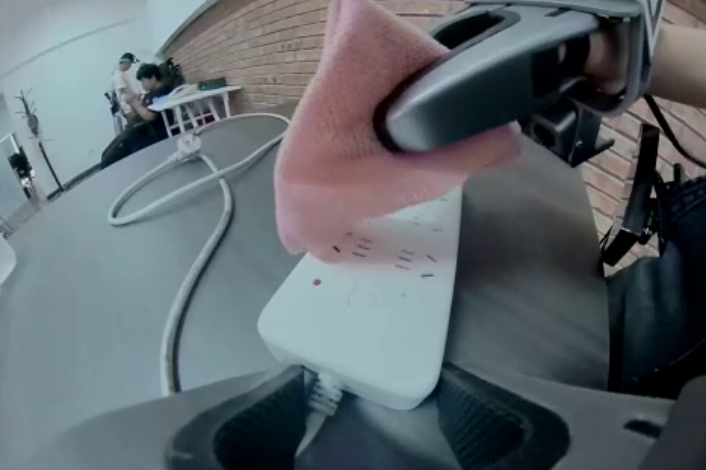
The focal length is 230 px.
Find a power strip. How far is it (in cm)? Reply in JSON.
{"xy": [380, 301], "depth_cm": 10.8}
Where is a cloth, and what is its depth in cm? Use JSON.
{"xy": [340, 135], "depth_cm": 9.4}
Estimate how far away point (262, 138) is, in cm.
36.3
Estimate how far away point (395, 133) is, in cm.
9.6
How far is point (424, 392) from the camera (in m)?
0.081
